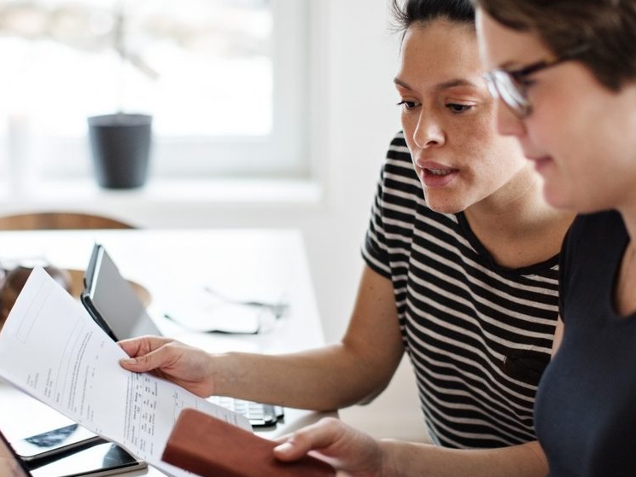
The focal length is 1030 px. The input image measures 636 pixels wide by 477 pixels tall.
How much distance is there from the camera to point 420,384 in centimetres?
159

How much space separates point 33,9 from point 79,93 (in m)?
0.26

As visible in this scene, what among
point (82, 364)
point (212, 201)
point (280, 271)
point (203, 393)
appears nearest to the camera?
point (82, 364)

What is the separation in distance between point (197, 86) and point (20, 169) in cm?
57

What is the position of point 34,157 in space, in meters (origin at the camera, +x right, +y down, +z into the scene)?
(-0.77, -0.22, 2.73)

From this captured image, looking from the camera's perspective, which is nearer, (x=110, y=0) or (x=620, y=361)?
(x=620, y=361)

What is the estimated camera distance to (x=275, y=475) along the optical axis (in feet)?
3.18

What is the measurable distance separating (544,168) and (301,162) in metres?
2.13

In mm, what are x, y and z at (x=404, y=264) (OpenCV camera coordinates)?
(128, 39, 1541)

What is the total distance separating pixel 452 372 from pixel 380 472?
35cm

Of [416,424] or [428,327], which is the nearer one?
[428,327]

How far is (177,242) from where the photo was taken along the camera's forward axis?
2206 millimetres

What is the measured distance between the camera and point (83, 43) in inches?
113

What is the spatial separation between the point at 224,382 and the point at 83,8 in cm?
179

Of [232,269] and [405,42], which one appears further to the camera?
[232,269]

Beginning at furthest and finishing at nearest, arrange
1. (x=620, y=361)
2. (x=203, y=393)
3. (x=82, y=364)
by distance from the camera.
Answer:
(x=203, y=393) → (x=82, y=364) → (x=620, y=361)

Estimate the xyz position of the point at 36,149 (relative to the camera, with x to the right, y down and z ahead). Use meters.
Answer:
(-0.78, -0.25, 2.81)

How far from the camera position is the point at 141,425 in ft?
3.67

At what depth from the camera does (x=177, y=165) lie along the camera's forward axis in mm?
2968

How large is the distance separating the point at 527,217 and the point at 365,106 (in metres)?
1.36

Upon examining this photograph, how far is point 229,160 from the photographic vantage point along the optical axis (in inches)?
118

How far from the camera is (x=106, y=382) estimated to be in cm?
114

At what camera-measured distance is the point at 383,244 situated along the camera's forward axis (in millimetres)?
1575
